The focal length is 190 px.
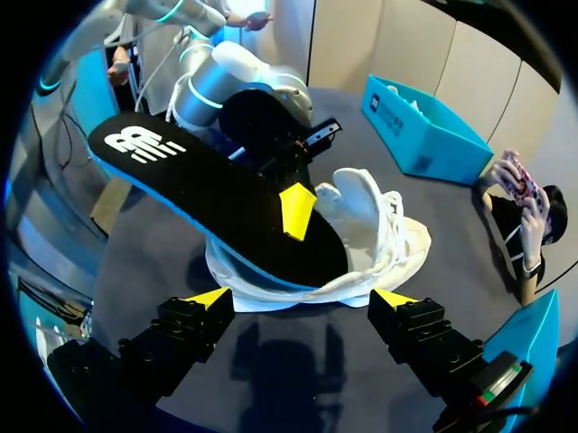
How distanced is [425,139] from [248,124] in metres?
0.338

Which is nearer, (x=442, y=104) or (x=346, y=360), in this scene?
(x=346, y=360)

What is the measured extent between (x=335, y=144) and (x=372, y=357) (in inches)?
16.74

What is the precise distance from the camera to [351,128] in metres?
0.476

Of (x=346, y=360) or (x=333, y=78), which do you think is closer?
(x=346, y=360)

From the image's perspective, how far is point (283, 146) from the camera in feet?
0.587

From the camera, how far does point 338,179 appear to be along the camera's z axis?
0.526 feet

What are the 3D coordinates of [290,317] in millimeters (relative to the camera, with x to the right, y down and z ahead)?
(-14, 117, 213)

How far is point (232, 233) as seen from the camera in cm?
10.2

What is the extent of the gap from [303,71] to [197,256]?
1716mm

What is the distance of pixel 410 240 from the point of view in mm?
205

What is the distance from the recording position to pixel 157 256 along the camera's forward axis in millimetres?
235

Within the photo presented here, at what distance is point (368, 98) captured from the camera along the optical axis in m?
0.504

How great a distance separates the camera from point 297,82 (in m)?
0.232

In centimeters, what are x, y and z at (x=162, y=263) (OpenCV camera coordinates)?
(-21.4, 6.4, 23.0)

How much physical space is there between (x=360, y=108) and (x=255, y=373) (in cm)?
76.1
